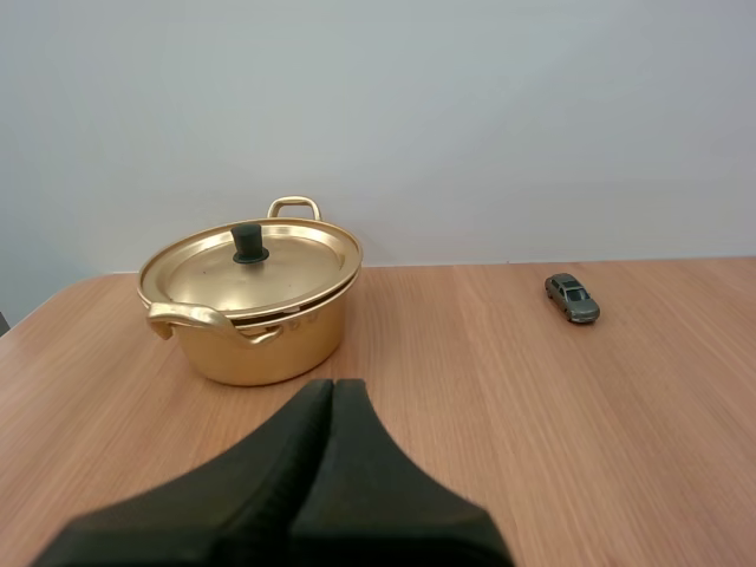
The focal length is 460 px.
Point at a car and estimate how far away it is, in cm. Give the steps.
Location: (565, 289)
Endpoints: (560, 309), (584, 288)
Size in pixels = √((584 - 560)² + (309 - 288)²) = 32 px
Actual size ≈ 2.9 cm
Distance from the camera = focal length · actual size / size in pixels = 460 · 2.9 / 32 = 41.7 cm
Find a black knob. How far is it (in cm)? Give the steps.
Location: (248, 235)
Endpoints: (248, 223), (252, 262)
Size in pixels = √((252 - 248)² + (262 - 223)²) = 39 px
Actual size ≈ 3.0 cm
Distance from the camera = focal length · actual size / size in pixels = 460 · 3.0 / 39 = 35.4 cm
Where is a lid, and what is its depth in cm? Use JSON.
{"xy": [274, 265], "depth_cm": 34.7}
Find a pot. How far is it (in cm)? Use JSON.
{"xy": [251, 294], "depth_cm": 31.3}
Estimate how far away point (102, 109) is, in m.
0.428
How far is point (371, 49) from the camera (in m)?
0.401
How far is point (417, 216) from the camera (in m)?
0.481
